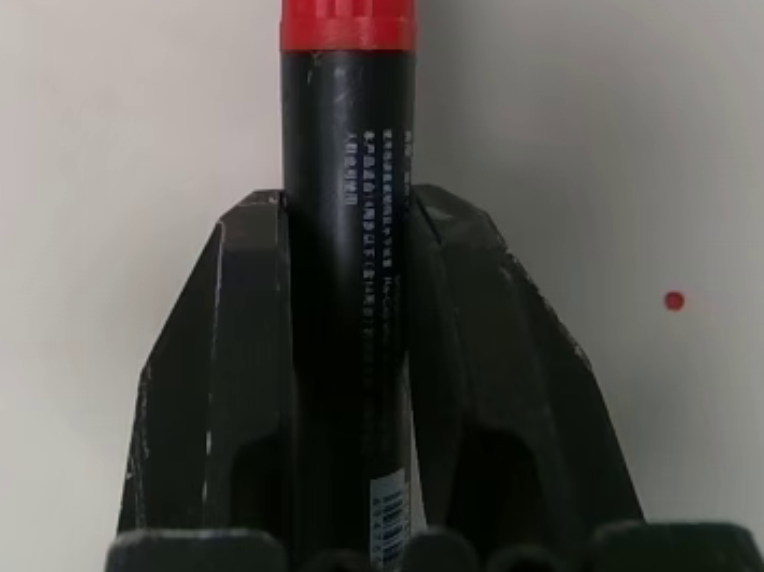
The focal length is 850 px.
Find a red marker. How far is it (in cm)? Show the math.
Pixel: (347, 20)
Opposite edges: (285, 182), (407, 182)
Size in the image = 407 - 285 = 122 px
Physical size: about 1.6 cm
Depth = focal length * physical size / size in the image = 850 * 1.6 / 122 = 11.1 cm
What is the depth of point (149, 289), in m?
0.159
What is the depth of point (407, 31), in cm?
11.2
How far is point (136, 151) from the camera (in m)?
0.158
